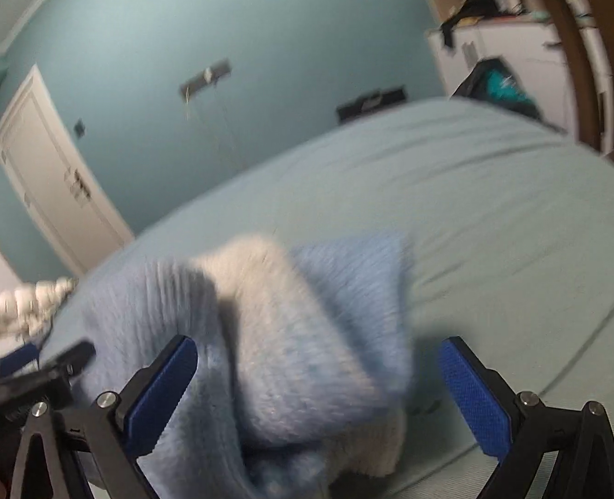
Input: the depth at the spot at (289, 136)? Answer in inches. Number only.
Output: 62.1
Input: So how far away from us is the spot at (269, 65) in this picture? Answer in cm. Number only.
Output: 134.4
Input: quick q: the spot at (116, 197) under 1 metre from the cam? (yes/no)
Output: No
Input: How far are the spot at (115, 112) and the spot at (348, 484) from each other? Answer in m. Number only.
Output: 2.046
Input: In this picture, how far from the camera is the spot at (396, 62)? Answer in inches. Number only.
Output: 53.1
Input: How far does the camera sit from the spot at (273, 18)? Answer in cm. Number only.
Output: 117.4
